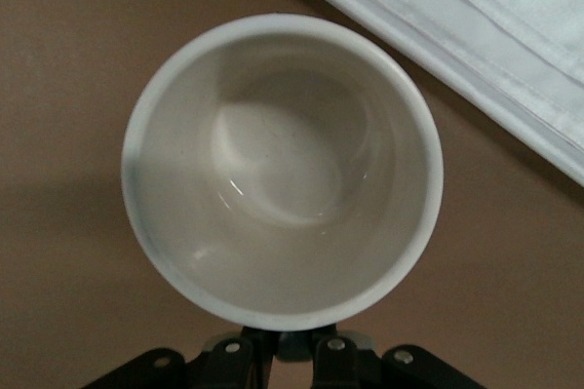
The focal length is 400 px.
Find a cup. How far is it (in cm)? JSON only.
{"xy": [282, 168], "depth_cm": 17.9}
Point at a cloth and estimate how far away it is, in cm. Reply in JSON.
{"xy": [521, 12], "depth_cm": 19.8}
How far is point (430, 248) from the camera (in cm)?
21.5
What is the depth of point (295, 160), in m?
0.18
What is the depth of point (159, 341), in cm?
22.4
